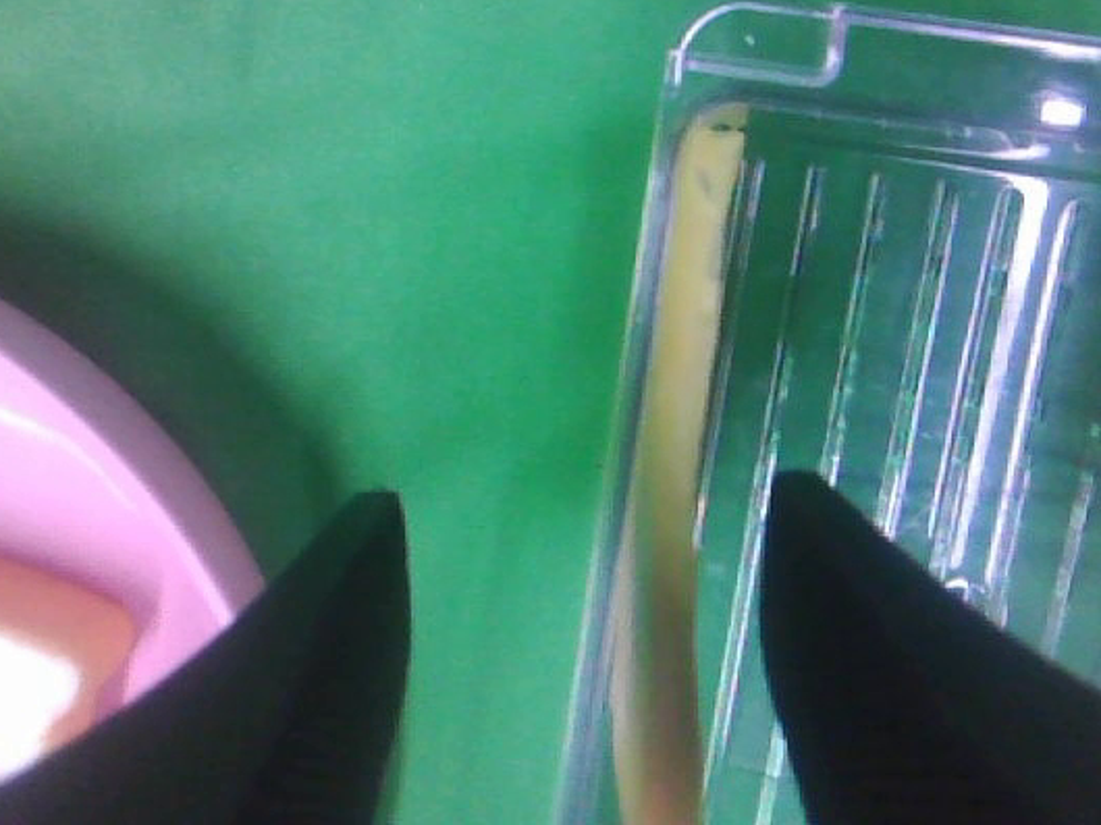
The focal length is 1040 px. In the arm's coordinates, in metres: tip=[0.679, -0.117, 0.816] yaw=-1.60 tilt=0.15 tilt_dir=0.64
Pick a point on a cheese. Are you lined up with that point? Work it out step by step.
Cheese: at (667, 533)
Where the gripper would land: (597, 366)
Offset right in the image ≈ 0.011 m
Offset up in the image ≈ 0.007 m, ignoring height (the point only appears below the landing spot because of the viewpoint)
Image right, in the arm's axes = (cos(yaw), sin(yaw)) = (cos(-1.60), sin(-1.60)) = (-0.029, -1.000)
Image up, in the arm's axes = (-sin(yaw), cos(yaw)) = (1.000, -0.029)
Move = offset right · image right + offset up · image up = 0.011 · (-0.029, -1.000) + 0.007 · (1.000, -0.029) = (0.007, -0.011) m
Goal = tip + move = (0.679, -0.117) + (0.007, -0.011) = (0.686, -0.128) m
Length of the move = √(0.007² + (-0.011)²) = 0.013 m
Lined up (within 0.02 m)? 0.013 < 0.02, so yes
